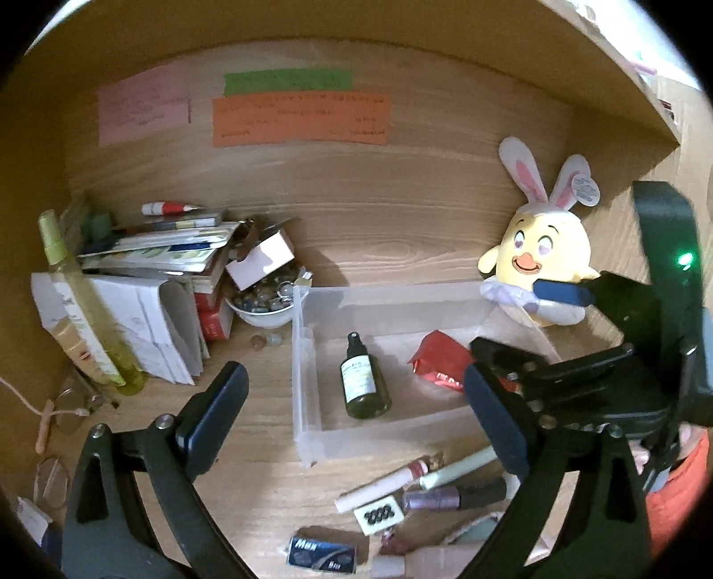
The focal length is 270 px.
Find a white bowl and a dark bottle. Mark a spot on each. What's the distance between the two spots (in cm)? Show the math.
White bowl: pixel (268, 320), depth ~ 29.3 cm
Dark bottle: pixel (367, 399), depth ~ 22.4 cm
Offset across the image ~ 12.3 cm
Depth offset = 29.3 - 22.4 = 6.9 cm
Total distance = sqrt(offset across the image**2 + depth offset**2) = sqrt(12.3**2 + 6.9**2) = 14.1 cm
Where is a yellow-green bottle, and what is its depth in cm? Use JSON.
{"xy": [127, 366], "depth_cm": 22.0}
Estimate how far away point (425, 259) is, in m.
0.414
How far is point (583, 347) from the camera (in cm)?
32.4
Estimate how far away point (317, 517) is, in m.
0.163
